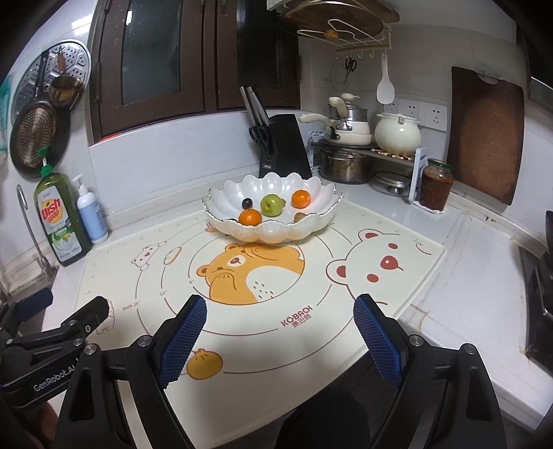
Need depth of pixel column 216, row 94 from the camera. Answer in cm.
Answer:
56.3 centimeters
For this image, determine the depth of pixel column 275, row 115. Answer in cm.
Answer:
59.6 centimeters
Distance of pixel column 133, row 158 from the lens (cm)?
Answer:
44.9 centimeters
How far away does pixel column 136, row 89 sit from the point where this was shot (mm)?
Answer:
407 millimeters
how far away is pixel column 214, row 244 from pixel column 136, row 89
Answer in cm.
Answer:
54.1 centimeters
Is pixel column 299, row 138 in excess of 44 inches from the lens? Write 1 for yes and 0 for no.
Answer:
0
